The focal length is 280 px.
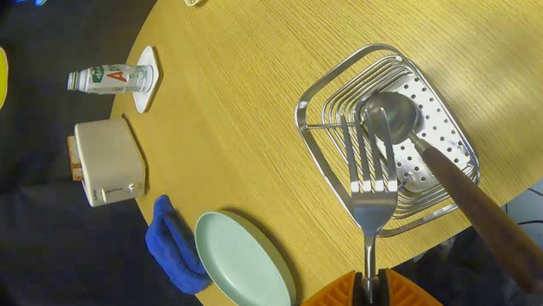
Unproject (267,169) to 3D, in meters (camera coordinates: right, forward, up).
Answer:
(-0.006, 0.338, -0.023)

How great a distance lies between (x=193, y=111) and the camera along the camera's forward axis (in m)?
0.446

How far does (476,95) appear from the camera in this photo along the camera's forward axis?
6.71 inches

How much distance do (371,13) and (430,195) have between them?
206 millimetres

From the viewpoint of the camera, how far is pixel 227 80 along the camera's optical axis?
37.6 cm

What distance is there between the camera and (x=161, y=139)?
1.803 feet

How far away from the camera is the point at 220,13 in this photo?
0.389 meters

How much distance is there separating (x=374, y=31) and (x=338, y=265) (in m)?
0.289

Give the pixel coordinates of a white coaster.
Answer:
(147,58)

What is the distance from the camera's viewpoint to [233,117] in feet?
1.221

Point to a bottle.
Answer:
(109, 78)

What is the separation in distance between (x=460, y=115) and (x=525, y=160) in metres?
0.071

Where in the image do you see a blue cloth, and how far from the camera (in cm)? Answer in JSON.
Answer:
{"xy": [173, 247], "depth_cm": 46.9}

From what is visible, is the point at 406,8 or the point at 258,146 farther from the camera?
the point at 258,146

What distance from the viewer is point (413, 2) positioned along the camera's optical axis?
195 millimetres

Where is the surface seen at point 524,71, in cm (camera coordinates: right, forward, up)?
(18.6, 13.9, 8.1)

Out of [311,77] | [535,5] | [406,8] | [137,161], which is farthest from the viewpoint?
[137,161]

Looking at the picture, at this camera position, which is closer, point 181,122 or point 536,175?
point 536,175

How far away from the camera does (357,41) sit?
0.239 m

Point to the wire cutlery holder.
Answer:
(332,84)

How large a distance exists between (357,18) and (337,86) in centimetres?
8.3
